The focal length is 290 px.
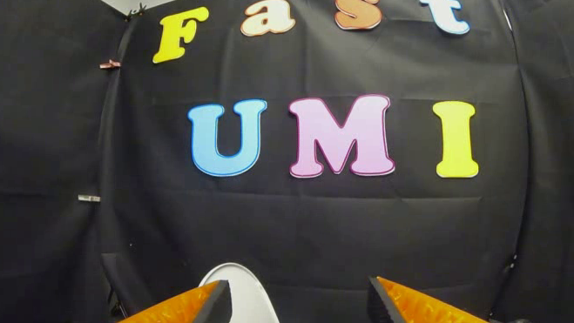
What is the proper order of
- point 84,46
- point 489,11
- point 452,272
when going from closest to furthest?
point 452,272
point 489,11
point 84,46

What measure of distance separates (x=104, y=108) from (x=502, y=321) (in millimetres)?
2060

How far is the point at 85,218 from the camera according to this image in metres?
0.975

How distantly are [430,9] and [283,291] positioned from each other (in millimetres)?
1409

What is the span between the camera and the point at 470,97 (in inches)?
33.54

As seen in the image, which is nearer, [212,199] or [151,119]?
[212,199]

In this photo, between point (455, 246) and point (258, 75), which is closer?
point (455, 246)

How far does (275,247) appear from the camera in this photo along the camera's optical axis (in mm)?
906

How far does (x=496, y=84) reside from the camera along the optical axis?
2.743 feet

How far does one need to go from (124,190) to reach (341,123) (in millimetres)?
931

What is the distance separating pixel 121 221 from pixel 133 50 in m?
0.958

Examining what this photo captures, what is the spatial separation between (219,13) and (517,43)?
1359 mm

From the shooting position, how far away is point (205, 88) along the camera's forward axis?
1072 mm

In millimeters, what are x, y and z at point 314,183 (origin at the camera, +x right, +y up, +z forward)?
(86, -80, 912)

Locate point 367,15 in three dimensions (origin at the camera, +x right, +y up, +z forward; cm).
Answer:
(32.1, 69.8, 100.5)

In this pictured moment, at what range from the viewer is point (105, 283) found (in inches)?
39.16

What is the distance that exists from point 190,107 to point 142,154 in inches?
11.93

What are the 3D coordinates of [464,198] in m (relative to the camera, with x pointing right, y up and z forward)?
(0.583, -0.137, 0.805)

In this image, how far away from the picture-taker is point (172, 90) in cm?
110.6

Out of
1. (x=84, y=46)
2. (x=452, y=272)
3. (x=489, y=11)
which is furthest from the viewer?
(x=84, y=46)

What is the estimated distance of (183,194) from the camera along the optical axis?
1.012 meters

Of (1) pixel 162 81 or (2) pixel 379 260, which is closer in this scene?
(2) pixel 379 260

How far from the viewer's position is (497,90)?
0.833m
